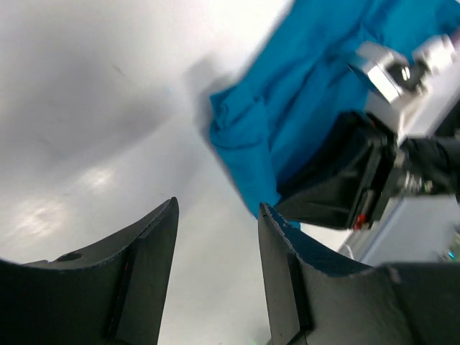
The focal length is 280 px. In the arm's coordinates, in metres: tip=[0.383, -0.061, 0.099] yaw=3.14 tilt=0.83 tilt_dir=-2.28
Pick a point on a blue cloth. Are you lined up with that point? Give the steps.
Blue cloth: at (275, 118)
Spot straight below the gripper: (156, 169)
Gap right in the image ≈ 0.121 m
Gap up in the image ≈ 0.033 m
Image right, in the arm's axes = (cos(yaw), sin(yaw)) = (cos(3.14), sin(3.14)) = (-1.000, 0.002)
Image up, in the arm's axes = (-sin(yaw), cos(yaw)) = (-0.002, -1.000)
Move = gap right · image right + gap up · image up = 0.121 · (-1.000, 0.002) + 0.033 · (-0.002, -1.000) = (-0.121, -0.033) m
Goal = tip + move = (0.383, -0.061) + (-0.121, -0.033) = (0.262, -0.094) m
Length of the move = √((-0.121)² + (-0.033)²) = 0.125 m
Lined up (within 0.02 m)? 0.125 ≥ 0.02, so no
